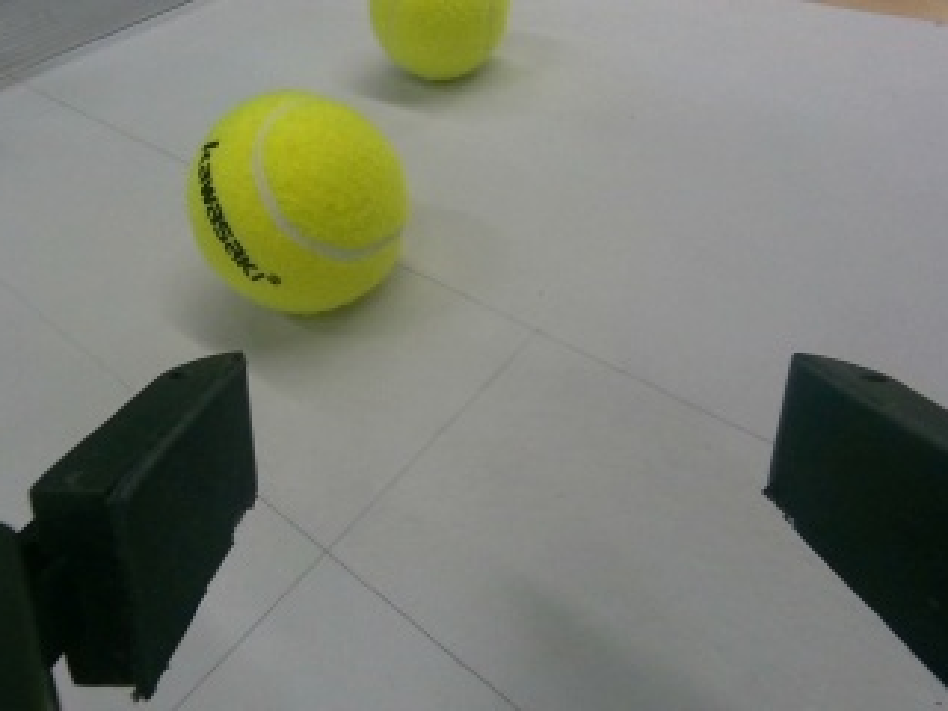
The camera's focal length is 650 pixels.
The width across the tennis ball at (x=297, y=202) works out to fifty-nine millimetres.
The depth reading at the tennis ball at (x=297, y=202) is one hundred seventy-three millimetres.
